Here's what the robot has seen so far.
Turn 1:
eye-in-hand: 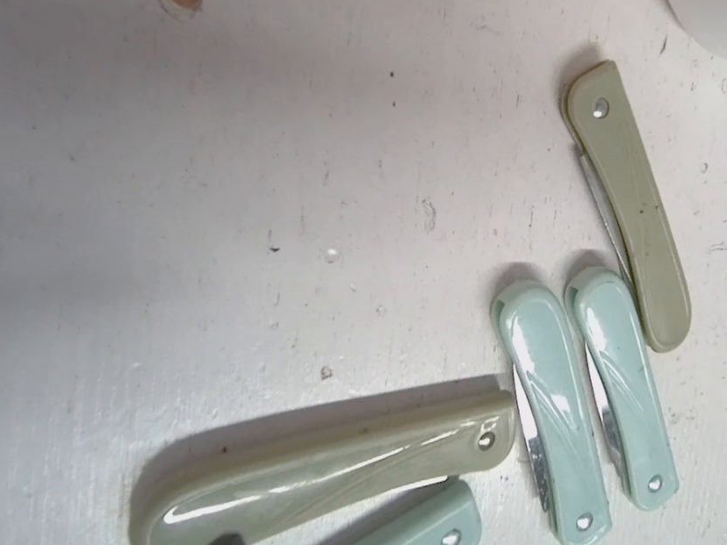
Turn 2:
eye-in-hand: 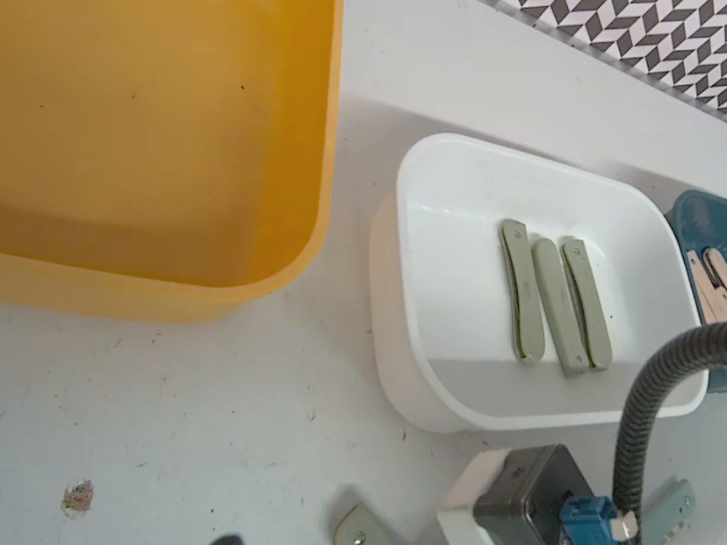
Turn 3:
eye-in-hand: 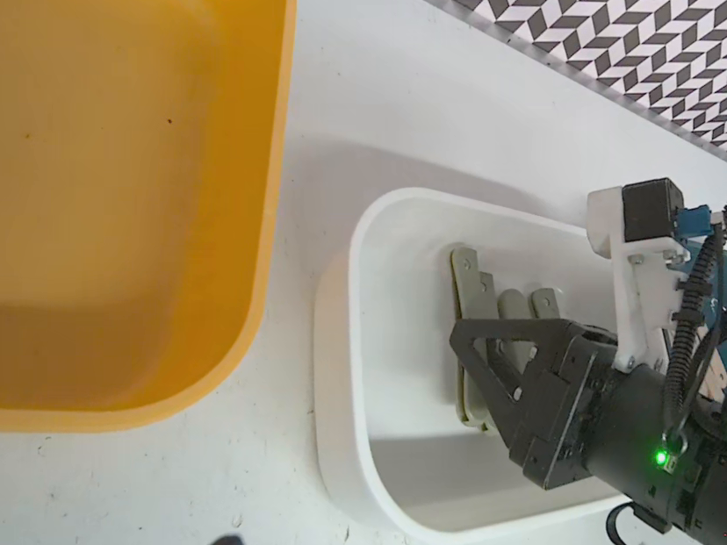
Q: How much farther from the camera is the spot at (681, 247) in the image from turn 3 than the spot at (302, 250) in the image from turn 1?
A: 9.9 cm
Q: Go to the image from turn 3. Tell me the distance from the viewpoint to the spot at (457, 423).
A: 37.3 cm
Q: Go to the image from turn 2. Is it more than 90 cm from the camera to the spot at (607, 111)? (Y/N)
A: N
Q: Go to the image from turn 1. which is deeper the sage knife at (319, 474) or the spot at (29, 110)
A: the sage knife at (319, 474)
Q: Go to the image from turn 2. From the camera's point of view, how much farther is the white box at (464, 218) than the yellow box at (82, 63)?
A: 8.7 cm
